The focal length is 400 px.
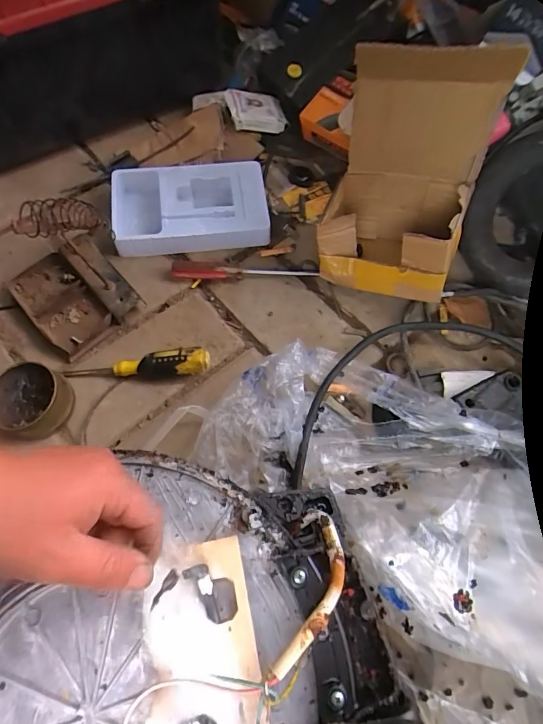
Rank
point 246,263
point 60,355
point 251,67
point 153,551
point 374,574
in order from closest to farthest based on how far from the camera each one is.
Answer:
point 153,551 → point 374,574 → point 60,355 → point 246,263 → point 251,67

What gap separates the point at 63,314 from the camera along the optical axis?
16.53 inches

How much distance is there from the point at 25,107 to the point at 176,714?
0.572 meters

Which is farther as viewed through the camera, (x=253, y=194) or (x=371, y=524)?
(x=253, y=194)

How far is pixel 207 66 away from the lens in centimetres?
52.2

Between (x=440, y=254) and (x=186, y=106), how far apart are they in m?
0.406

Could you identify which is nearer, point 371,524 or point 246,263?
point 371,524

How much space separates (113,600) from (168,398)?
0.583 feet

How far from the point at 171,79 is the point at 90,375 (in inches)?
15.34

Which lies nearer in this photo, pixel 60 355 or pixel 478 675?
pixel 478 675

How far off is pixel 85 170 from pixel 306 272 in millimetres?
312

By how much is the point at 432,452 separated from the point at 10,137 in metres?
0.571

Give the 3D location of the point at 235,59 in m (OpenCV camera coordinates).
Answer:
(-0.053, -0.447, 0.591)

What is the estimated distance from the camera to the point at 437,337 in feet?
1.428

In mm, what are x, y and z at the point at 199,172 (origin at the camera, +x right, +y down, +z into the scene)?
(-87, -227, 480)

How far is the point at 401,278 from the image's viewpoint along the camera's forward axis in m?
0.410

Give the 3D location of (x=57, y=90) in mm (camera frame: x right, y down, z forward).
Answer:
(-237, -301, 441)

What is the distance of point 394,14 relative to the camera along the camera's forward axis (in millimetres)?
544

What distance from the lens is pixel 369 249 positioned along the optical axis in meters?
0.489

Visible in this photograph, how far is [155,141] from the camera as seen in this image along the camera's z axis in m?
0.524

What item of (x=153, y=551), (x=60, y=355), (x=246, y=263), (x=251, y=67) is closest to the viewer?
(x=153, y=551)

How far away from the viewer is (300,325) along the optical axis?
437mm

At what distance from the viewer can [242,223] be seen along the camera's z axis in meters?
0.456
